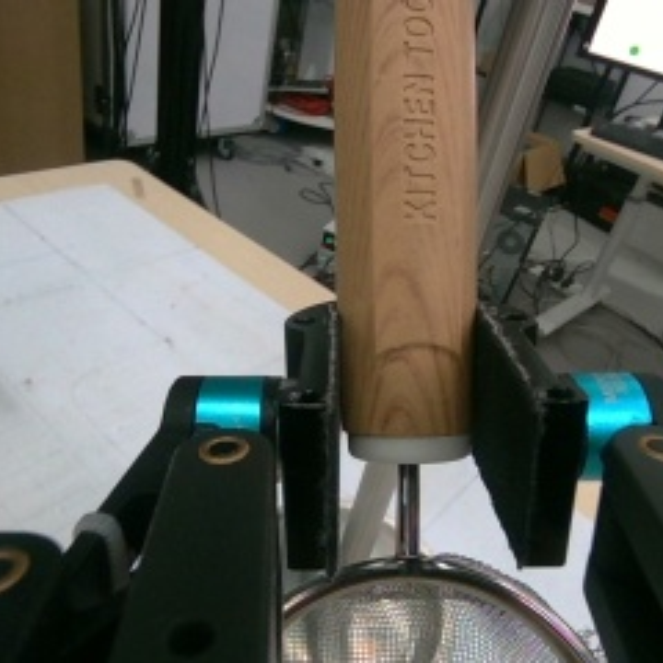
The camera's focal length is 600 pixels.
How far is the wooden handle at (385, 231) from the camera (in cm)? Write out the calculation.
True size ≈ 2.1 cm
Edges: (337, 232), (472, 230)
Apparent size = √((472 - 337)² + (232 - 230)²) = 135 px
Distance = focal length · true size / apparent size = 600 · 2.1 / 135 = 9.3 cm
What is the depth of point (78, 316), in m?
0.543
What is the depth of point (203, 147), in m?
2.594
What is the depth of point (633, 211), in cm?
190.7
